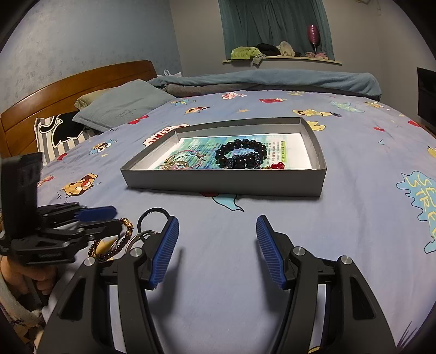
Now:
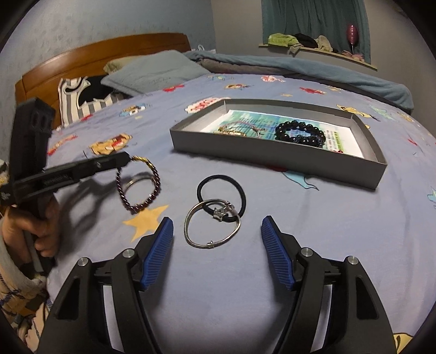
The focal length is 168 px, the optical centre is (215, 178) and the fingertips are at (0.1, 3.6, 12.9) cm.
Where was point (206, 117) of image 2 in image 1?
[157, 150]
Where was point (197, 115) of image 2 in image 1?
[148, 149]
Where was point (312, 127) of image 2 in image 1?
[255, 143]
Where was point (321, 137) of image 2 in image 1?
[262, 152]
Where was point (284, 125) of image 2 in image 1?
[225, 147]
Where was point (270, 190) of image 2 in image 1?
[197, 217]
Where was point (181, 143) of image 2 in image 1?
[132, 181]
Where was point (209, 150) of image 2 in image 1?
[152, 184]
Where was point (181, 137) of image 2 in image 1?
[130, 176]
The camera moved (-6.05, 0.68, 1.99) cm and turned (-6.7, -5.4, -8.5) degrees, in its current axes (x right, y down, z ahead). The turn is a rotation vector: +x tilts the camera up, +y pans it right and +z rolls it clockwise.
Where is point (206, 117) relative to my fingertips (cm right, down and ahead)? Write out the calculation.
In image 1: (157, 150)
Lens distortion: too large to triangulate
Depth by eye: about 31.5 cm
Right of the camera: about -1.9 cm
Down from the camera: about -12.0 cm
From the fingertips = (right, down, depth) - fingertips = (-1.9, -12.0, 31.5) - (0.1, 3.6, 12.9) = (-2.0, -15.6, 18.6) cm
Between the fingers? no
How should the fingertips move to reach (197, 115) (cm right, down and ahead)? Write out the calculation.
In image 1: (148, 149)
Lens distortion: too large to triangulate
Depth by eye: about 29.6 cm
Right of the camera: about -3.5 cm
Down from the camera: about -11.9 cm
From the fingertips = (right, down, depth) - fingertips = (-3.5, -11.9, 29.6) - (0.1, 3.6, 12.9) = (-3.6, -15.5, 16.7) cm
Between the fingers? no
